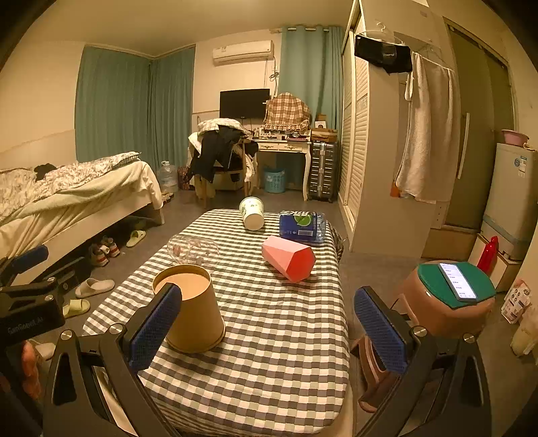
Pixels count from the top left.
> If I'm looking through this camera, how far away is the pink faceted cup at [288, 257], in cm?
Around 33.6 centimeters.
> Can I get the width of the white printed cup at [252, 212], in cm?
Around 6.4 centimeters.
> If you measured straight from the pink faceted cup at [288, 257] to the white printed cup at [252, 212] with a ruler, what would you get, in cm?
Around 22.7 centimeters.
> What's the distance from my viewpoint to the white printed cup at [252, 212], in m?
Around 0.534 meters.
